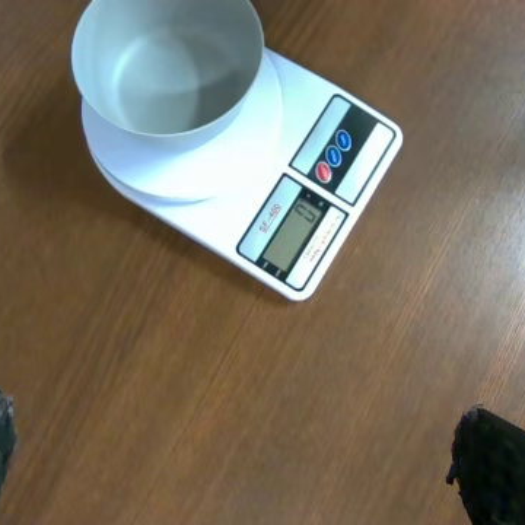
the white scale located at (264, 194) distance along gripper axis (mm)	254
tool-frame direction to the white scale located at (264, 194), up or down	down
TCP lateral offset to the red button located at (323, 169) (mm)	right 59
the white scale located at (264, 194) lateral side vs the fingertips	right
